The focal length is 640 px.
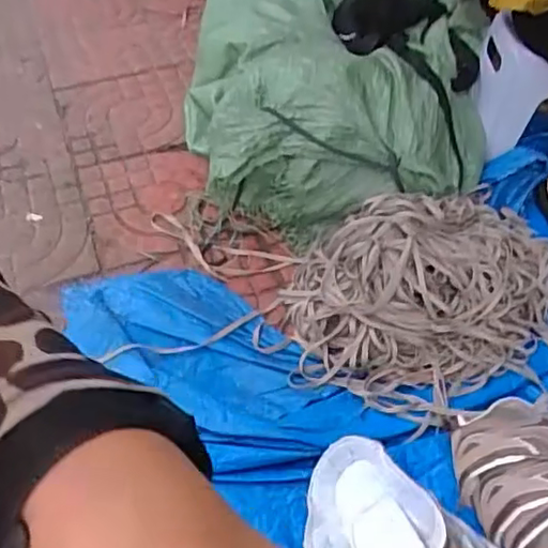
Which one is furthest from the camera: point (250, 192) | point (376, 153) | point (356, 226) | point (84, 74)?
point (84, 74)

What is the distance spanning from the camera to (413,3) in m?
1.10

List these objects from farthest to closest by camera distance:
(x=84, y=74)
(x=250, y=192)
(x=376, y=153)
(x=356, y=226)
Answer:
(x=84, y=74), (x=250, y=192), (x=376, y=153), (x=356, y=226)

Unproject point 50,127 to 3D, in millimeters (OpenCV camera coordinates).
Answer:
(-424, -279, 1246)

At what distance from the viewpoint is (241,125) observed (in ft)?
3.17

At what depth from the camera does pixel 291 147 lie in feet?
3.15

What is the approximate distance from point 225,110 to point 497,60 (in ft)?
1.50

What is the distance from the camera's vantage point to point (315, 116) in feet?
3.11

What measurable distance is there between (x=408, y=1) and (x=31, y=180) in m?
0.74

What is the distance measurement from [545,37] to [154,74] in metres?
0.78

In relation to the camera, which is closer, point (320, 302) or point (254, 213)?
point (320, 302)

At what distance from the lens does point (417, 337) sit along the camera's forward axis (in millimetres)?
852

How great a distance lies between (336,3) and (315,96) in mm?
283

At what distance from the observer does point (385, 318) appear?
845mm

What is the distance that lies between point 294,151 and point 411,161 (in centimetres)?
17.6

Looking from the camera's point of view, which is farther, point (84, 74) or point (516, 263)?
point (84, 74)

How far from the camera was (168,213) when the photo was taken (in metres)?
1.10

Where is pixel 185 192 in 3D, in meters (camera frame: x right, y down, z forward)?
(-0.155, -0.145, 1.145)

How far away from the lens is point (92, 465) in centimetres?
15.2

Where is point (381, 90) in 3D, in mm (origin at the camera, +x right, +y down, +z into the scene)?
(165, -280, 965)

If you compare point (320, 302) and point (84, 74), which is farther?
point (84, 74)

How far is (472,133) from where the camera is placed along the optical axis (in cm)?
106.9

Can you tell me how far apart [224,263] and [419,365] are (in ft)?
1.15
